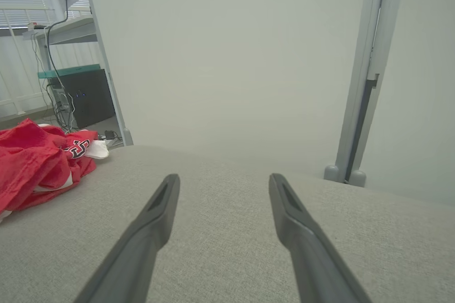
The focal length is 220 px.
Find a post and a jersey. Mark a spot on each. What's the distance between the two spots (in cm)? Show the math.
Post: at (359, 93), depth ≈ 56.7 cm
Jersey: at (22, 168), depth ≈ 32.8 cm
Offset across the image ≈ 68.6 cm
Depth offset = 56.7 - 32.8 = 23.9 cm
Total distance = √(offset across the image² + depth offset²) = √(68.6² + 23.9²) = 72.6 cm
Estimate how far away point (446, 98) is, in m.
0.471
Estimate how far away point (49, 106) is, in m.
2.662
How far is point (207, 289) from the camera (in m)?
0.212
